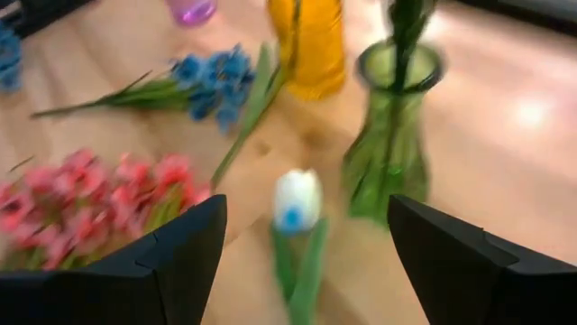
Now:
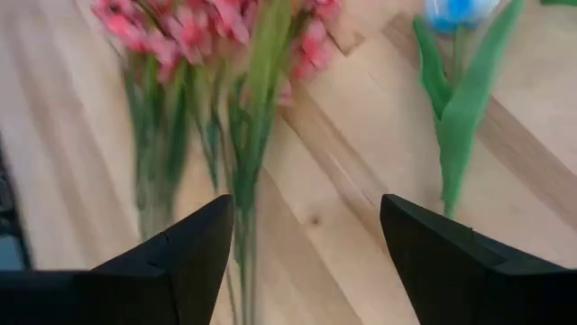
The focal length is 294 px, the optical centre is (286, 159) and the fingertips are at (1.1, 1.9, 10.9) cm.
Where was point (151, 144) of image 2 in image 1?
out of view
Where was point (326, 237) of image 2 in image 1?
out of view
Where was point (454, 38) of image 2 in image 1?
[296, 240]
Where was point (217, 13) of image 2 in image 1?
[115, 213]
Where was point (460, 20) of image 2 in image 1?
[297, 229]
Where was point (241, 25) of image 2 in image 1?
[135, 221]
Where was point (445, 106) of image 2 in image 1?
[291, 296]
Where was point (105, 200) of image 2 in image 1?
out of view
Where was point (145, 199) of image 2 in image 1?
out of view
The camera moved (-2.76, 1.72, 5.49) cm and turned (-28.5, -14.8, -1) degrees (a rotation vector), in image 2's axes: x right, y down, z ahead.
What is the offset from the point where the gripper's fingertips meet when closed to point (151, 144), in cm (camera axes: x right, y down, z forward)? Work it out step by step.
Same point in image 1: out of view, so can't triangulate
Estimated depth ≈ 23.6 cm
Right of the camera ≈ -11.0 cm
Down from the camera ≈ -1.2 cm
Offset = (right, down, depth) − fingertips = (-11.0, -1.2, 23.6) − (1.1, 1.9, 10.9) = (-12.1, -3.1, 12.7) cm
Between the fingers? no
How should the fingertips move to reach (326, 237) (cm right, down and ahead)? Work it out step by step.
Same point in image 1: out of view, so can't triangulate
Estimated depth ≈ 18.5 cm
Right of the camera = (x − centre x) × depth ÷ focal length = (326 − 286) × 18.5 ÷ 294 = 2.5 cm
Down from the camera = (y − centre y) × depth ÷ focal length = (237 − 159) × 18.5 ÷ 294 = 4.9 cm
Offset = (right, down, depth) − fingertips = (2.5, 4.9, 18.5) − (1.1, 1.9, 10.9) = (1.4, 3.0, 7.6) cm
Between the fingers? no
